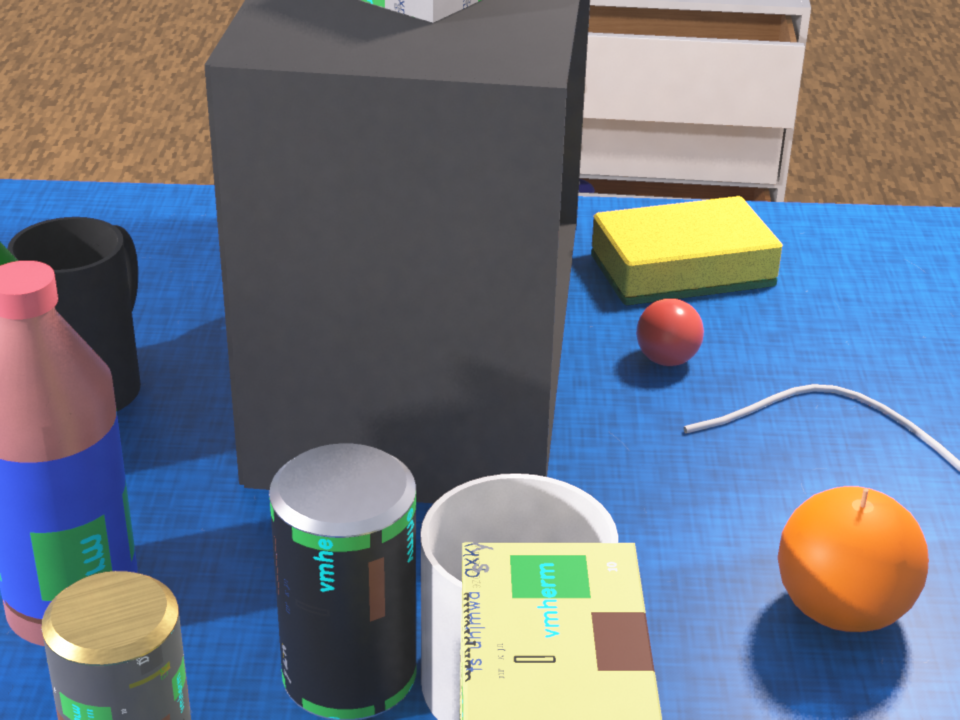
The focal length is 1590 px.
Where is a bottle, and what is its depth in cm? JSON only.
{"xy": [54, 454], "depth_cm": 73.2}
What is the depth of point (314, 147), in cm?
78.1
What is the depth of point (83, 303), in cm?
91.5
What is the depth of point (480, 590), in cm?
57.8
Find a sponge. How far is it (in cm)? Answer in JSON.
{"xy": [685, 250], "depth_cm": 107.5}
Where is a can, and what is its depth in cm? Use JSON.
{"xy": [345, 579], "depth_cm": 70.5}
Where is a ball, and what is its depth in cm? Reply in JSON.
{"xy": [670, 332], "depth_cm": 99.1}
